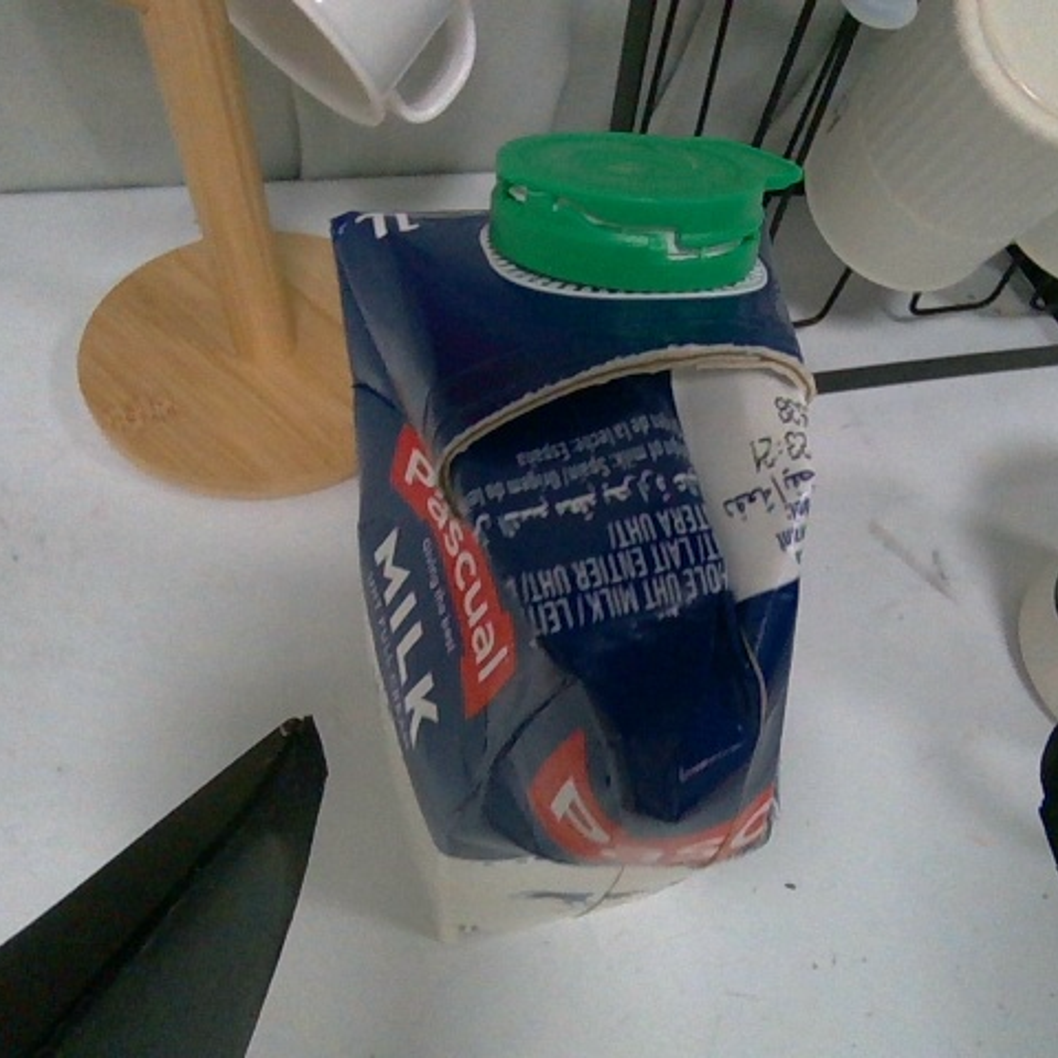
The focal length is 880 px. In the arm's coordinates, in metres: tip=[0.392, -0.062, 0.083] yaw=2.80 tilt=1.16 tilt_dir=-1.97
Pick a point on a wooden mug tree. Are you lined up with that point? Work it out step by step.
Wooden mug tree: pixel (212, 362)
Spot straight below the gripper: (663, 727)
Error right in the picture ≈ -0.124 m
Error up in the picture ≈ 0.190 m
Picture right, in the arm's axes = (cos(yaw), sin(yaw)) = (cos(2.80), sin(2.80)) = (-0.942, 0.335)
Picture up, in the arm's axes = (-sin(yaw), cos(yaw)) = (-0.335, -0.942)
Move = error right × picture right + error up × picture up = -0.124 × (-0.942, 0.335) + 0.190 × (-0.335, -0.942) = (0.053, -0.221) m
New position = tip + move = (0.392, -0.062) + (0.053, -0.221) = (0.445, -0.283) m
Distance to move = √(0.053² + (-0.221)²) = 0.227 m
Lined up (within 0.02 m)? 0.227 ≥ 0.02, so no
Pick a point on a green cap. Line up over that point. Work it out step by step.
Green cap: pixel (618, 210)
Spot straight below the gripper: (663, 727)
Error right in the picture ≈ -0.013 m
Error up in the picture ≈ 0.036 m
Picture right, in the arm's axes = (cos(yaw), sin(yaw)) = (cos(2.80), sin(2.80)) = (-0.942, 0.335)
Picture up, in the arm's axes = (-sin(yaw), cos(yaw)) = (-0.335, -0.942)
Move = error right × picture right + error up × picture up = -0.013 × (-0.942, 0.335) + 0.036 × (-0.335, -0.942) = (0.000, -0.038) m
New position = tip + move = (0.392, -0.062) + (0.000, -0.038) = (0.392, -0.100) m
Distance to move = √(0.000² + (-0.038)²) = 0.038 m
Lined up already (within 0.02 m)? 0.038 ≥ 0.02, so no
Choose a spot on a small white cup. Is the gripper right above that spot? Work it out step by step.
Small white cup: pixel (349, 49)
Spot straight below the gripper: (663, 727)
Error right in the picture ≈ -0.069 m
Error up in the picture ≈ 0.191 m
Picture right, in the arm's axes = (cos(yaw), sin(yaw)) = (cos(2.80), sin(2.80)) = (-0.942, 0.335)
Picture up, in the arm's axes = (-sin(yaw), cos(yaw)) = (-0.335, -0.942)
Move = error right × picture right + error up × picture up = -0.069 × (-0.942, 0.335) + 0.191 × (-0.335, -0.942) = (0.001, -0.203) m
New position = tip + move = (0.392, -0.062) + (0.001, -0.203) = (0.393, -0.265) m
Distance to move = √(0.001² + (-0.203)²) = 0.203 m
Lined up (within 0.02 m)? 0.203 ≥ 0.02, so no
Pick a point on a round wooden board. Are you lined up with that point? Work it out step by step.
Round wooden board: pixel (217, 419)
Spot straight below the gripper: (663, 727)
Error right in the picture ≈ -0.117 m
Error up in the picture ≈ 0.167 m
Picture right, in the arm's axes = (cos(yaw), sin(yaw)) = (cos(2.80), sin(2.80)) = (-0.942, 0.335)
Picture up, in the arm's axes = (-sin(yaw), cos(yaw)) = (-0.335, -0.942)
Move = error right × picture right + error up × picture up = -0.117 × (-0.942, 0.335) + 0.167 × (-0.335, -0.942) = (0.054, -0.197) m
New position = tip + move = (0.392, -0.062) + (0.054, -0.197) = (0.446, -0.259) m
Distance to move = √(0.054² + (-0.197)²) = 0.204 m
Lined up (within 0.02 m)? 0.204 ≥ 0.02, so no
